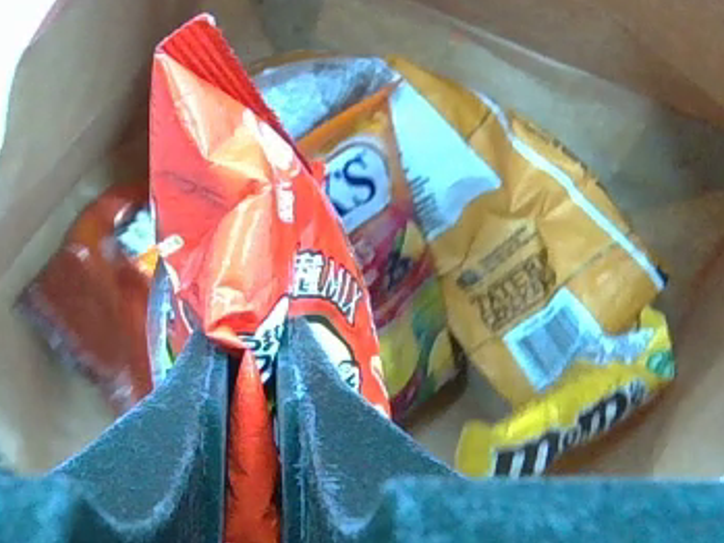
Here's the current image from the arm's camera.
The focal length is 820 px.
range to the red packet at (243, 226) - 126 mm
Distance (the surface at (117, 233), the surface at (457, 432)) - 185 mm
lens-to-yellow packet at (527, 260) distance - 406 mm
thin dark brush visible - N
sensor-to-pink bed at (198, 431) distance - pink bed not visible
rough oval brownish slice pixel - no rough oval brownish slice in this image
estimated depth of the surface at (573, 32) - 384 mm
